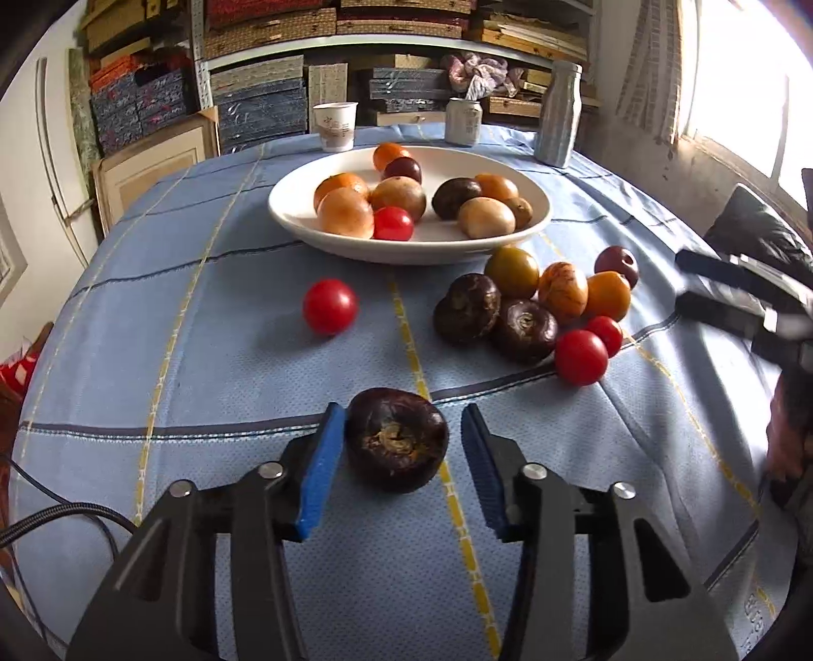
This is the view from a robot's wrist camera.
Operator: Turned a quarter turn clockwise, would the tall bottle seen at (557, 115) sit above the paper cup in the picture?
Robot: no
Operator: Is it true that the dark purple mangosteen is closer to the camera than the tall bottle seen at (557, 115)?
Robot: yes
Operator: If things can only be pushed leftward in the camera's view, which of the tall bottle seen at (557, 115) or the paper cup should be pushed to widen the gap between them?
Robot: the paper cup
Operator: Tearing strips off a print of this image starting at its top, which of the paper cup or the lone red tomato seen at (331, 306) is torn away first?
Robot: the paper cup
Operator: If you spun the picture half a turn, which of the lone red tomato seen at (331, 306) or the paper cup would sit lower in the frame?
Robot: the paper cup
